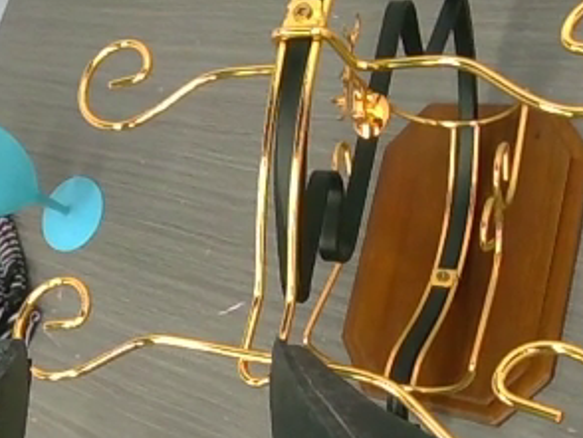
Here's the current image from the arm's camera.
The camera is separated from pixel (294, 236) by 30 cm.
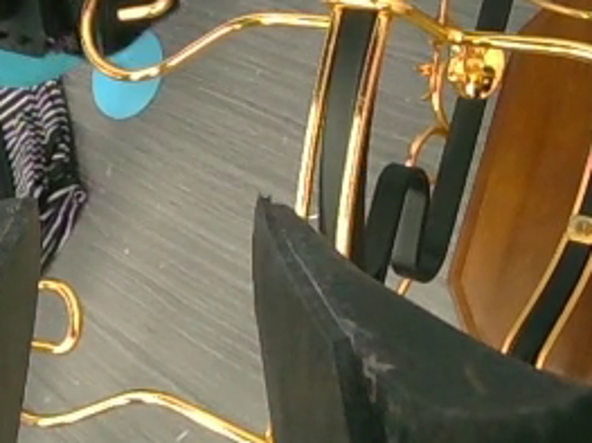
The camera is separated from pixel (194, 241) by 63 cm.
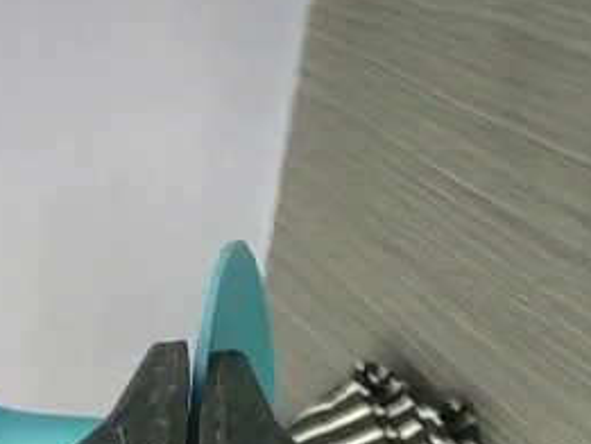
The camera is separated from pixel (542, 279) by 28 cm.
